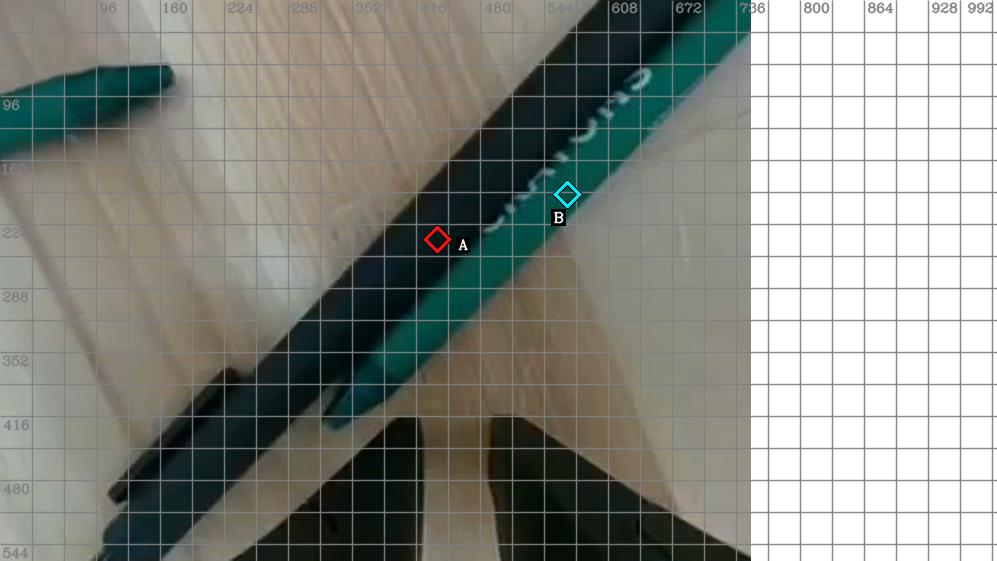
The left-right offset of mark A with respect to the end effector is 0.5 cm to the left.
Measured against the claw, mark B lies right.
